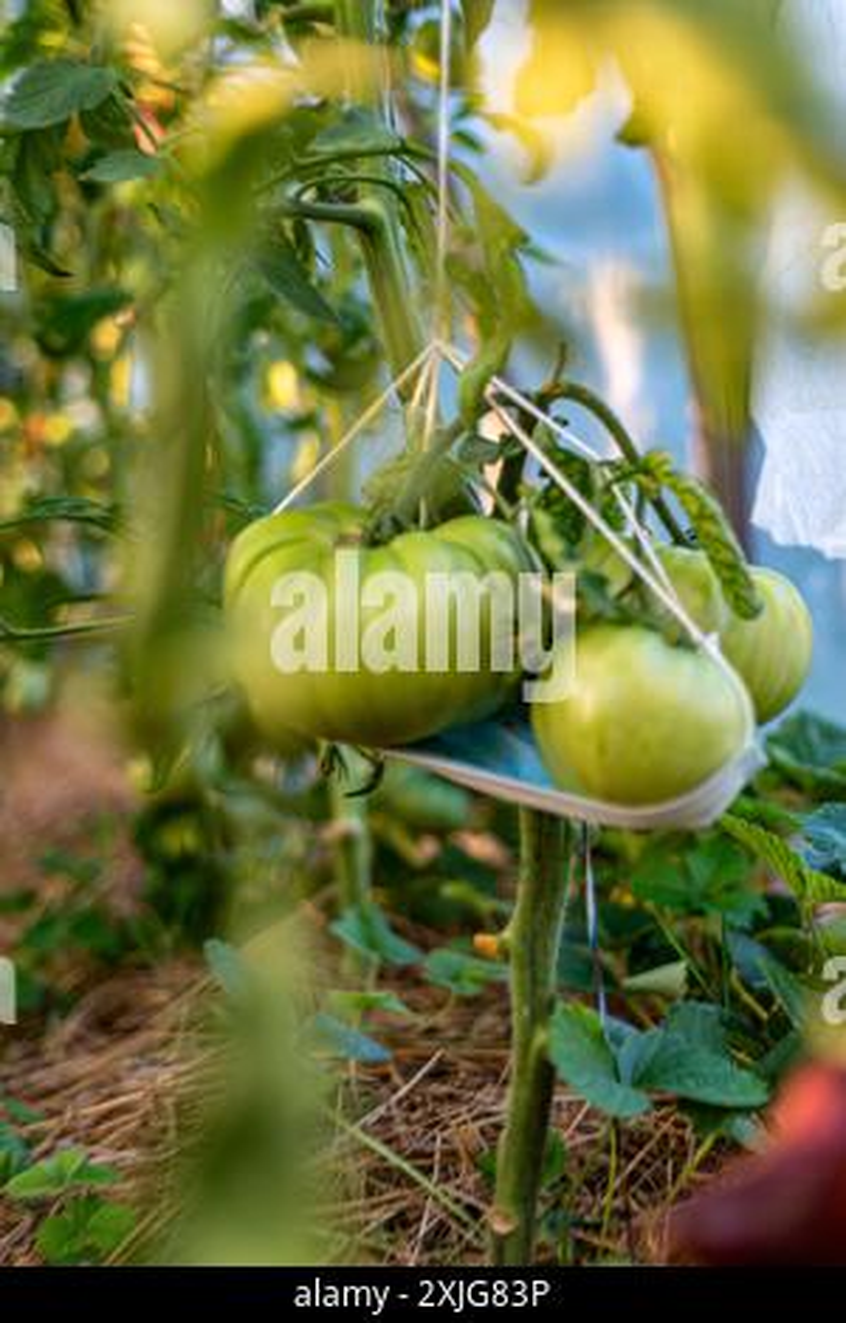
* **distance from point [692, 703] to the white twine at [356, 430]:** 17.2 cm
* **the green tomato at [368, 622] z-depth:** 69.2 cm
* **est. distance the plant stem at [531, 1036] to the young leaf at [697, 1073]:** 6.8 cm
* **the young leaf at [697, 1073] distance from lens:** 80.4 cm
